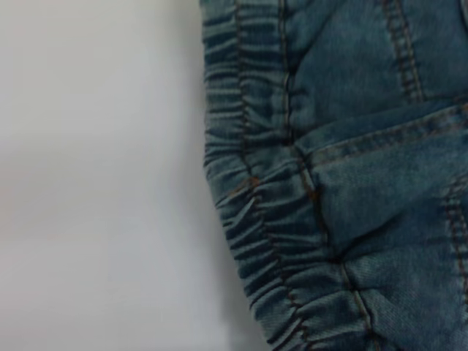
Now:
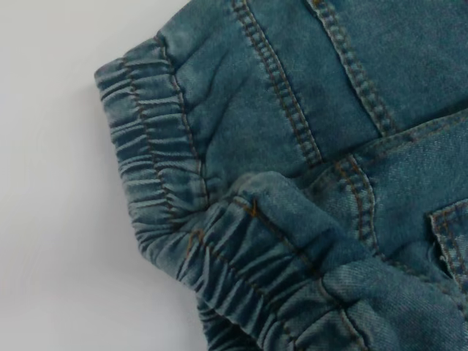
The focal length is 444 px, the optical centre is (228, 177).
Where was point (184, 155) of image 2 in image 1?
[273, 66]
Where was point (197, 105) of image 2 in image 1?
[297, 12]
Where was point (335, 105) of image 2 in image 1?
[445, 37]
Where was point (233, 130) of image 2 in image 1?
[332, 46]
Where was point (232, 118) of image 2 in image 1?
[332, 32]
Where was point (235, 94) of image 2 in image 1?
[340, 8]
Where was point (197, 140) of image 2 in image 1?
[290, 50]
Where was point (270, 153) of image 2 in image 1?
[368, 76]
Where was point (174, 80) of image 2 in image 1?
out of view
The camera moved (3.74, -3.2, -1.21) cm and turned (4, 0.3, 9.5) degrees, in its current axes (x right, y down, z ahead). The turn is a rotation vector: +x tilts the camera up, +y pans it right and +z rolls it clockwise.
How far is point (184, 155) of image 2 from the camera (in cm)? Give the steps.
Same point in image 1: (273, 66)
Lens distortion: small
Without the rotation = (273, 66) rotated by (-4, -0.3, -9.5) degrees = (254, 93)
Parallax in x = 254 - 184 = 70 px
Pixels from centre = 254 - 228 = 26 px
Depth = (focal length * move right - pixels from centre * move ahead) / parallax = (444 * 3.74 - 26 * (-1.21)) / 70 = (1660.56 - (-31.46)) / 70 = 1692.02 / 70 = 24.2 cm
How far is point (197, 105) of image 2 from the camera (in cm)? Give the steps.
Same point in image 1: (297, 12)
Lens distortion: small
Without the rotation = (297, 12) rotated by (-4, -0.3, -9.5) degrees = (268, 38)
Parallax in x = 268 - 197 = 71 px
Pixels from centre = 268 - 228 = 40 px
Depth = (focal length * move right - pixels from centre * move ahead) / parallax = (444 * 3.74 - 40 * (-1.21)) / 71 = (1660.56 - (-48.4)) / 71 = 1708.96 / 71 = 24.1 cm
